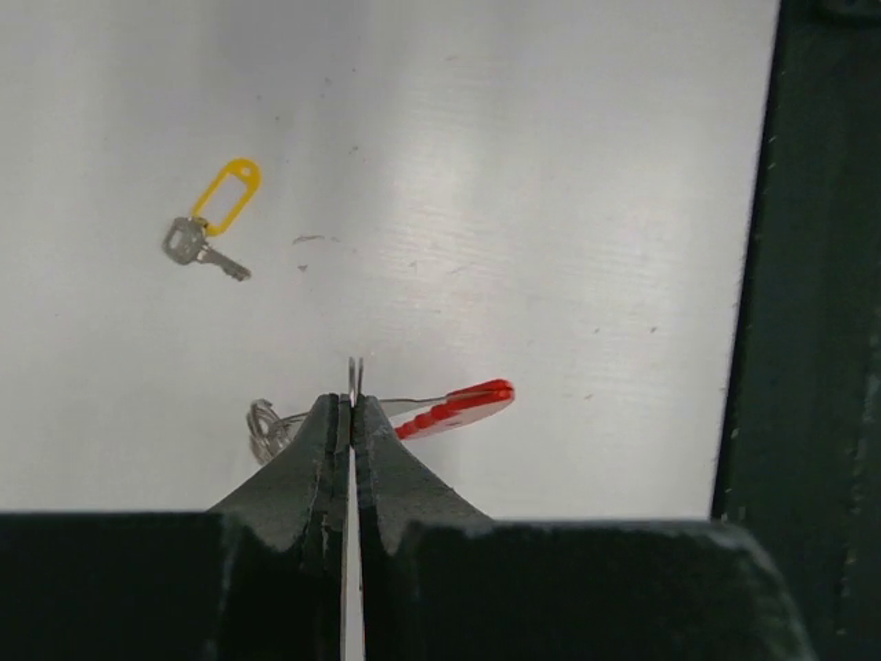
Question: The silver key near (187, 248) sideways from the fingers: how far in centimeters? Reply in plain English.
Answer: My estimate is 9.7 cm left.

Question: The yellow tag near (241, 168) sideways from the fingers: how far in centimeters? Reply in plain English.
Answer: My estimate is 6.7 cm left.

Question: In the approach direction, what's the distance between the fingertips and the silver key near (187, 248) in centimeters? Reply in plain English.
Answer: About 17.3 cm, forward only.

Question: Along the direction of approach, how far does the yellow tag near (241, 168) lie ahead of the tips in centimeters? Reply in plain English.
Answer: The yellow tag near (241, 168) is 20.7 cm ahead.

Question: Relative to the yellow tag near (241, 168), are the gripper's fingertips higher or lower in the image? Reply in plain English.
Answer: In the image, the gripper's fingertips appear lower than the yellow tag near (241, 168).

